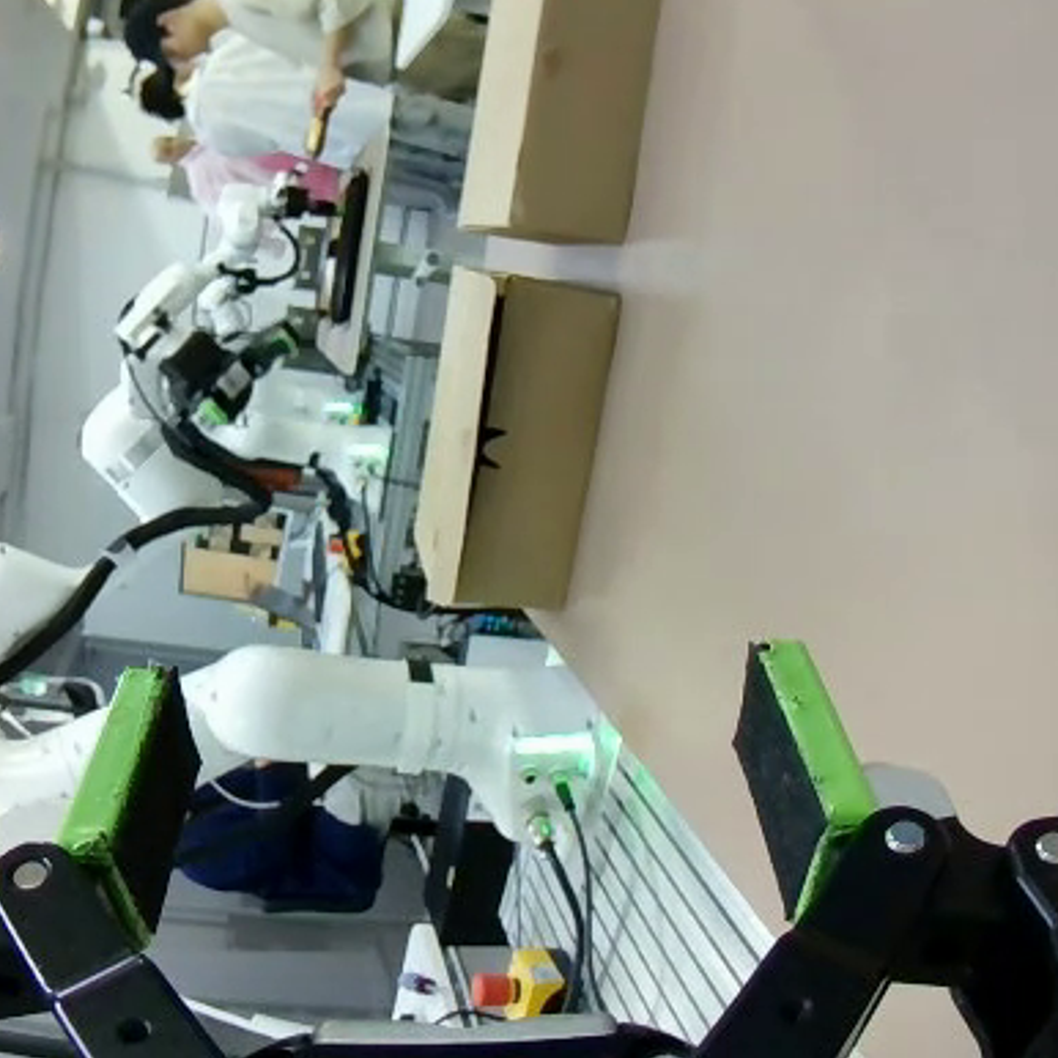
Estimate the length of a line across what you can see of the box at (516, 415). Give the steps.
Real span ≈ 23.7 cm
Edges: (487, 606), (538, 281)
Apparent span = √((538 − 487)² + (606 − 281)²) = 329 px
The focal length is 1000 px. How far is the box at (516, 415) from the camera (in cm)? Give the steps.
Distance from the camera = focal length × real span ÷ apparent span = 1000 × 23.7 ÷ 329 = 72.0 cm
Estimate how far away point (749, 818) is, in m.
0.434
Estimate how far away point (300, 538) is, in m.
3.327
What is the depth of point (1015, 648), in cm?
28.8
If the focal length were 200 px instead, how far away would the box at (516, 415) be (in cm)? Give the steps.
Distance from the camera = focal length × real span ÷ apparent span = 200 × 23.7 ÷ 329 = 14.4 cm
